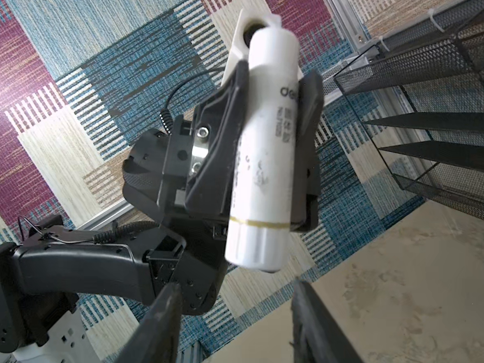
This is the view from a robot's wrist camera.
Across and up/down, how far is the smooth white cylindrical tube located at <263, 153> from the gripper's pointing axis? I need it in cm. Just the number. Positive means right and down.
(1.1, -3.4)
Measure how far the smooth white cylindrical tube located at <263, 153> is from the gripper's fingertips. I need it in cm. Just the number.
4.9
